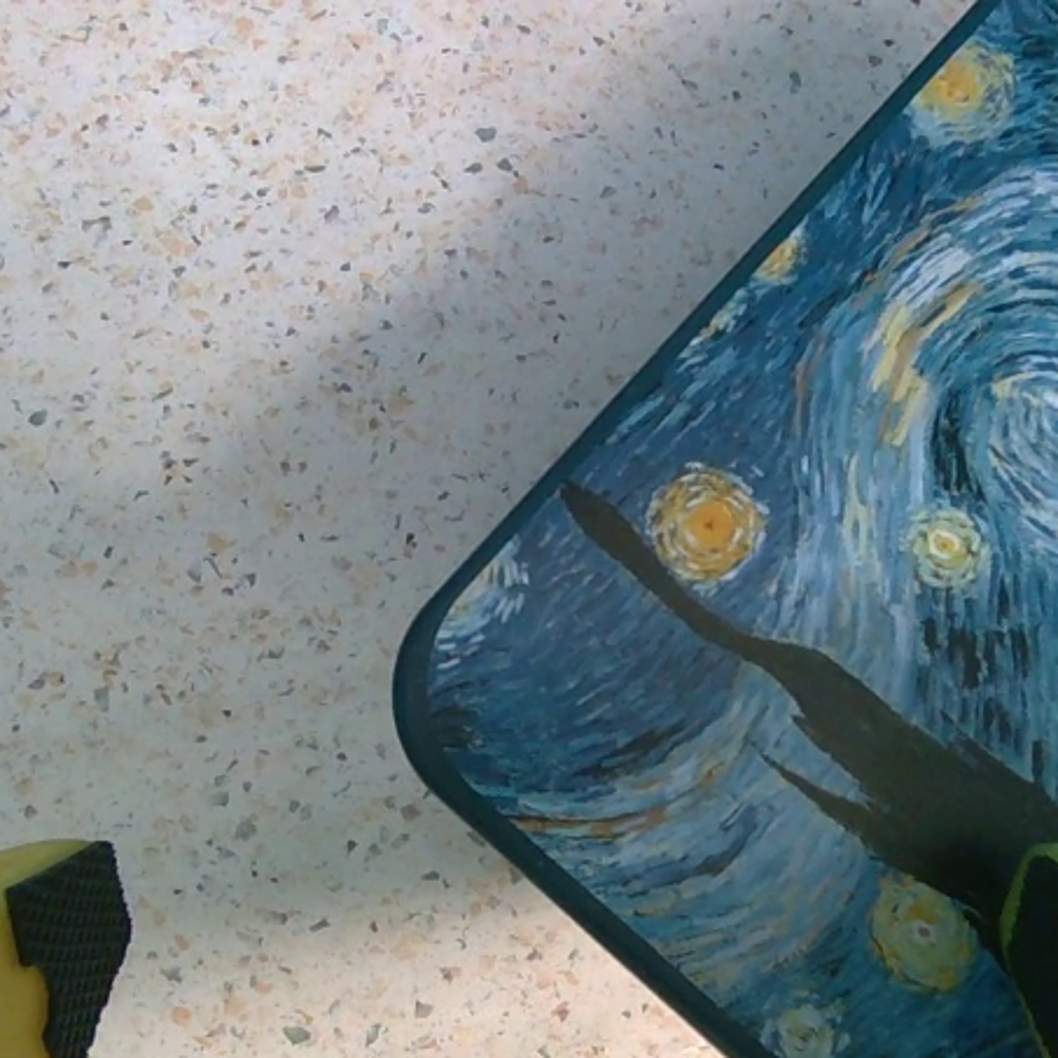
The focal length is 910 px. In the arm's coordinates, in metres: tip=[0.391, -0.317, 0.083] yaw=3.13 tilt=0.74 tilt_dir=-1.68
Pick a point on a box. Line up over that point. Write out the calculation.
Box: pixel (923, 585)
Spot straight below the gripper: (558, 893)
Offset right in the image ~ 0.040 m
Offset up in the image ~ 0.032 m
Image right, in the arm's axes = (cos(yaw), sin(yaw)) = (cos(3.13), sin(3.13)) = (-1.000, 0.012)
Image up, in the arm's axes = (-sin(yaw), cos(yaw)) = (-0.012, -1.000)
Move = offset right * image right + offset up * image up = 0.040 * (-1.000, 0.012) + 0.032 * (-0.012, -1.000) = (-0.040, -0.032) m
New position = tip + move = (0.391, -0.317) + (-0.040, -0.032) = (0.351, -0.349) m
Length of the move = sqrt((-0.040)**2 + (-0.032)**2) = 0.051 m
Already lined up (within 0.02 m)? 0.051 >= 0.02, so no
